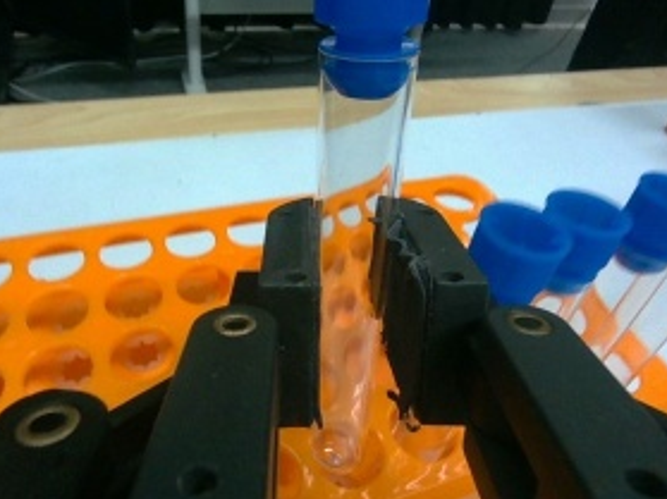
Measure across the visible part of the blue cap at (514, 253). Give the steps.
Physical size ≈ 1.2 cm
Endpoints: (476, 228), (548, 276)
Size in the image = sqrt((548 - 476)^2 + (276 - 228)^2) = 87 px
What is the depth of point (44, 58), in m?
1.79
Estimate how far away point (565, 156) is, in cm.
35.6
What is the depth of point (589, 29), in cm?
141.0
